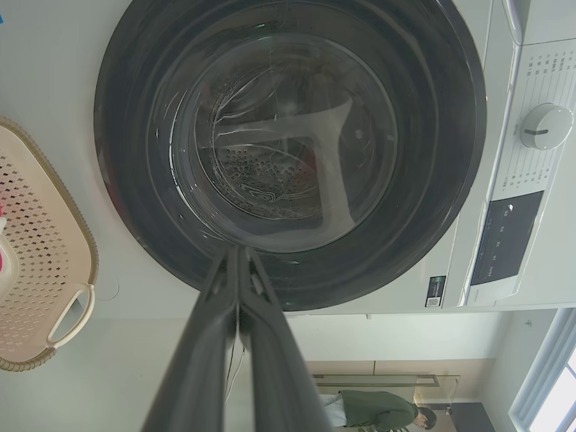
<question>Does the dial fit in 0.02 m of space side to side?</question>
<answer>No.</answer>
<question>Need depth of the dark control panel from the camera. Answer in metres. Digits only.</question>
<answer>0.39</answer>
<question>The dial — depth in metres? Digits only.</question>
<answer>0.32</answer>
